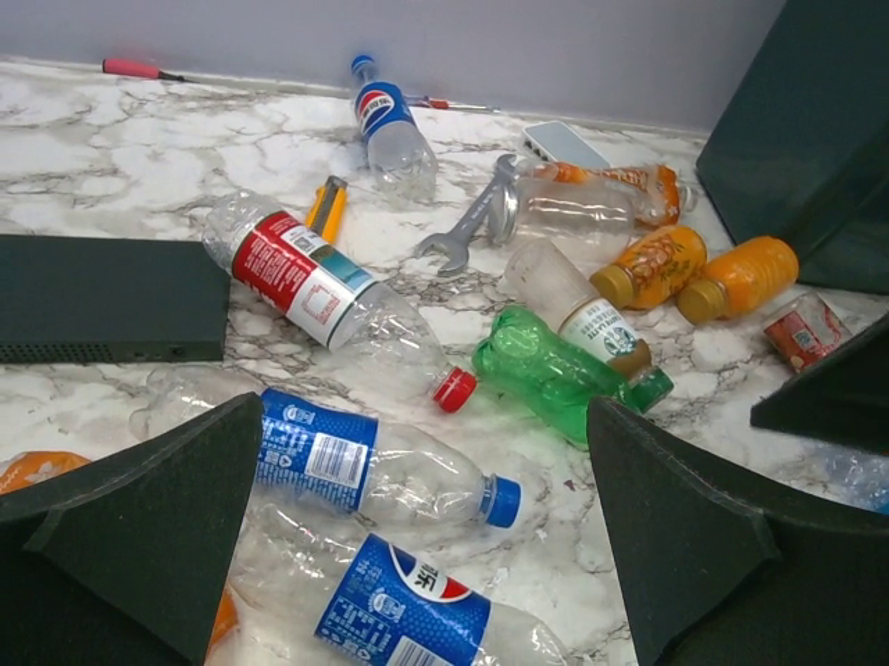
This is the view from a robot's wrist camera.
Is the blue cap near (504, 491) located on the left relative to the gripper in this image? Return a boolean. false
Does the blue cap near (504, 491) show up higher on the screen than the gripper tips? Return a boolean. false
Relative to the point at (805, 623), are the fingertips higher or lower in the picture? higher
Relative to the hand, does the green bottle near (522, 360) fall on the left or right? right
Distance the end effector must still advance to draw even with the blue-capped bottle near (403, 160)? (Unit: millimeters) 377mm
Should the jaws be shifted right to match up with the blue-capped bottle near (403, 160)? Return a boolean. false
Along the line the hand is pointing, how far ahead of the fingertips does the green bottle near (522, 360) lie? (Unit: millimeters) 157mm
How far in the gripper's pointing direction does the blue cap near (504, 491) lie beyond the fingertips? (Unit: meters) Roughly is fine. 0.06m
